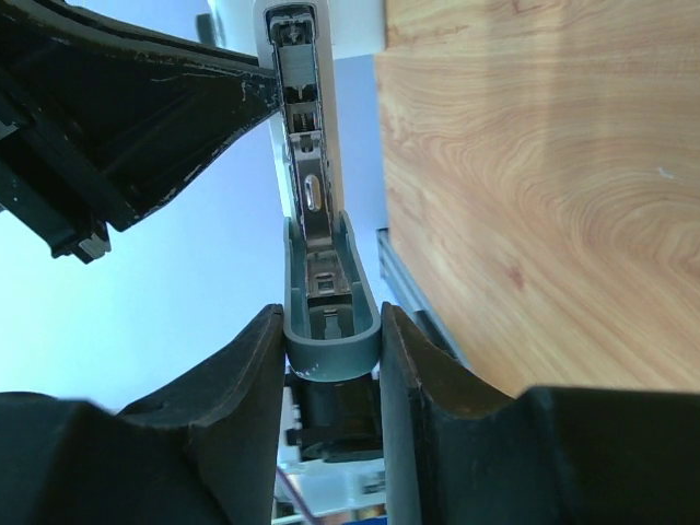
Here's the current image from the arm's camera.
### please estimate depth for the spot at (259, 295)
71.0cm.

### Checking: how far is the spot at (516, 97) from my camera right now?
24.0cm.

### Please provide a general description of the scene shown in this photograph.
A dark gripper holds the rounded, grey-green end of a narrow object with a metal channel, which resembles a stapler seen from below or opened. A wood-grained surface occupies the right side, while a pale, bluish-white area lies to the left. A black angular part enters from the upper left, and the background near the bottom is blurred and cluttered.

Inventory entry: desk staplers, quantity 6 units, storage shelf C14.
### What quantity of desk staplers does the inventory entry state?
The inventory entry states a quantity of 6 units.

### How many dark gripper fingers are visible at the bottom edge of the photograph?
Two fingers

